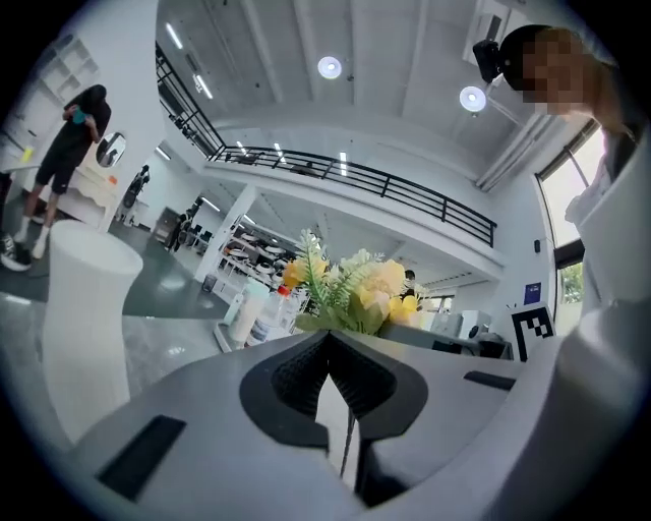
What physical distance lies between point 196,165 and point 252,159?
175.2cm

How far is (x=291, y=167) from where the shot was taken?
3.589 meters

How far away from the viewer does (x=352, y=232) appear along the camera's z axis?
3908mm

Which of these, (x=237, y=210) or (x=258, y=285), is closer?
(x=258, y=285)

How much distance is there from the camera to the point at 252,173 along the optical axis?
310.2cm

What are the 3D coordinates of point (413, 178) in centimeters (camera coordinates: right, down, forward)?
(206.0, -186.2, 315.6)

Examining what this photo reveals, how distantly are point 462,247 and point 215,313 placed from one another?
4183 millimetres

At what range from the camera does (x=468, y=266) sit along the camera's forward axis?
2.200 m

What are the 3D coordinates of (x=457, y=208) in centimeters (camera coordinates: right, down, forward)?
(286.2, -106.8, 270.5)

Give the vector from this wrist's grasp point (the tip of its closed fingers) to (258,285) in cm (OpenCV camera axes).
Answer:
(-21.8, 3.6, 33.9)

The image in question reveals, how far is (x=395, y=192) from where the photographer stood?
112.09 inches

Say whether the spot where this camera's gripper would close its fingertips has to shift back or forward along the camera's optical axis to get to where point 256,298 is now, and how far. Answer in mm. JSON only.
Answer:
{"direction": "forward", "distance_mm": 297}

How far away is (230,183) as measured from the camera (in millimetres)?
3533

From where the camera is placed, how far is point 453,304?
3210 millimetres

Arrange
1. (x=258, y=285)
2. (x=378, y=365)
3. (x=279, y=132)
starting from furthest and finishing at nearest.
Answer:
(x=279, y=132)
(x=258, y=285)
(x=378, y=365)

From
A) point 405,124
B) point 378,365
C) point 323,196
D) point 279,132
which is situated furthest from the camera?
point 279,132

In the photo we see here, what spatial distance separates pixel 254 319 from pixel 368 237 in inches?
144.71

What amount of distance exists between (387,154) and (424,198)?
1675 mm

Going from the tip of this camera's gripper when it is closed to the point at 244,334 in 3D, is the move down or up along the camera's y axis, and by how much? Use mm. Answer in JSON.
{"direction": "down", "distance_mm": 157}

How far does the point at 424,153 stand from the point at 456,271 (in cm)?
309.2

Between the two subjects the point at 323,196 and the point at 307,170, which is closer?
the point at 323,196

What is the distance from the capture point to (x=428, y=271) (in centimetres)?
399.6

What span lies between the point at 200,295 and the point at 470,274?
18.559 ft

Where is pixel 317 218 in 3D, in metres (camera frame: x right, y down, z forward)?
(-0.218, -0.926, 3.637)

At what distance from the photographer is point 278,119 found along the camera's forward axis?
4.076 meters

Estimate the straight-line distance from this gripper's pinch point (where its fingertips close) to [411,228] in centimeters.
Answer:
275.4
